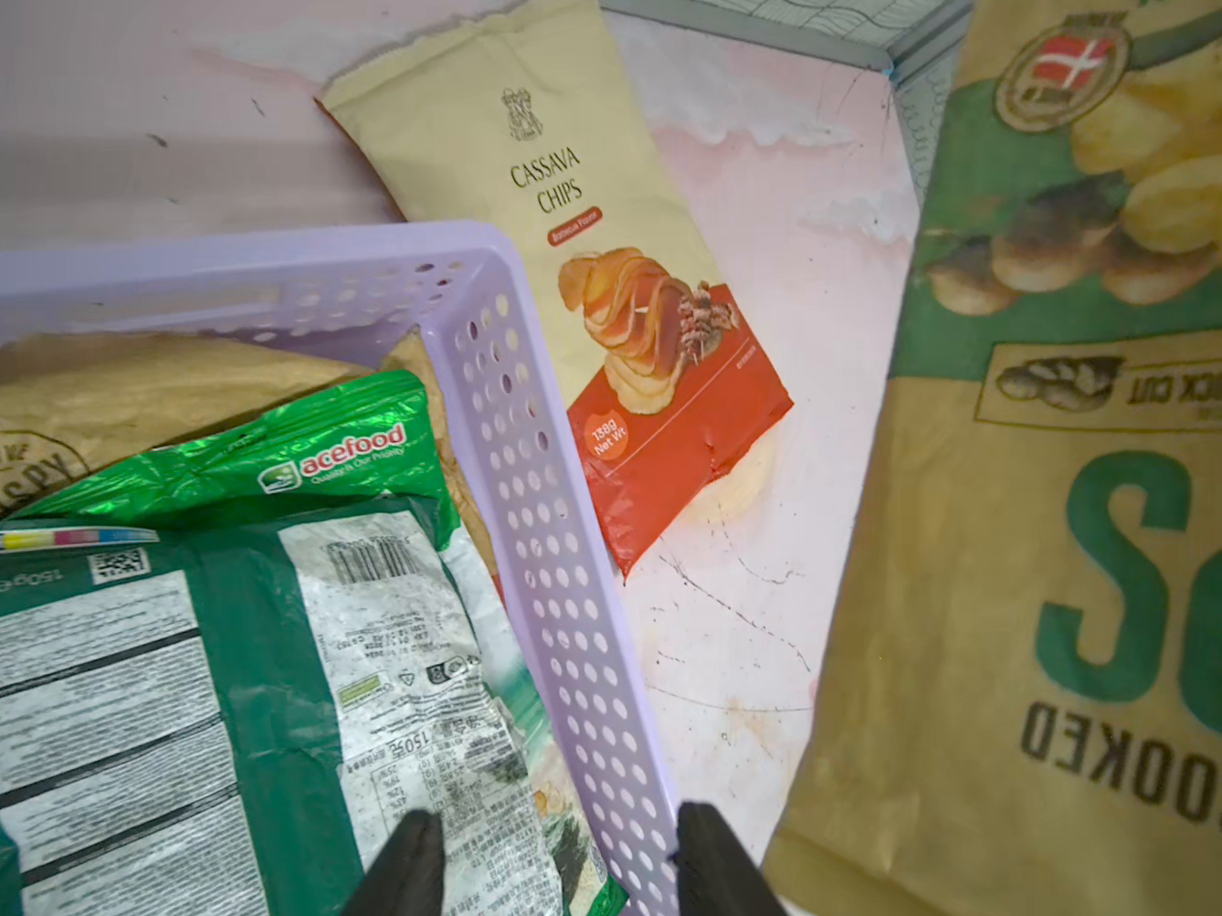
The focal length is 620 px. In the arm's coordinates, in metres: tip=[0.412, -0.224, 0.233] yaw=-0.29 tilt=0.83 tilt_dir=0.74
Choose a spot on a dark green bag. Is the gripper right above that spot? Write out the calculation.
Dark green bag: at (149, 738)
Spot straight below the gripper: (354, 720)
Gap right in the picture ≈ -0.065 m
Gap up in the picture ≈ 0.000 m
Picture right, in the arm's axes = (cos(yaw), sin(yaw)) = (cos(-0.29), sin(-0.29)) = (0.958, -0.286)
Picture up, in the arm's axes = (-sin(yaw), cos(yaw)) = (0.286, 0.958)
Move = gap right × picture right + gap up × picture up = -0.065 × (0.958, -0.286) + 0.000 × (0.286, 0.958) = (-0.062, 0.019) m
Goal = tip + move = (0.412, -0.224) + (-0.062, 0.019) = (0.350, -0.205) m
Length of the move = √((-0.062)² + 0.019²) = 0.065 m
Lined up (within 0.02 m)? 0.065 ≥ 0.02, so no
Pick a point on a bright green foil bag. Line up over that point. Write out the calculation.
Bright green foil bag: at (302, 452)
Spot straight below the gripper: (354, 720)
Gap right in the picture ≈ -0.026 m
Gap up in the picture ≈ 0.097 m
Picture right, in the arm's axes = (cos(yaw), sin(yaw)) = (cos(-0.29), sin(-0.29)) = (0.958, -0.286)
Picture up, in the arm's axes = (-sin(yaw), cos(yaw)) = (0.286, 0.958)
Move = gap right × picture right + gap up × picture up = -0.026 × (0.958, -0.286) + 0.097 × (0.286, 0.958) = (0.003, 0.100) m
Goal = tip + move = (0.412, -0.224) + (0.003, 0.100) = (0.415, -0.124) m
Length of the move = √(0.003² + 0.100²) = 0.100 m
Lined up to begin with (within 0.02 m)? 0.100 ≥ 0.02, so no
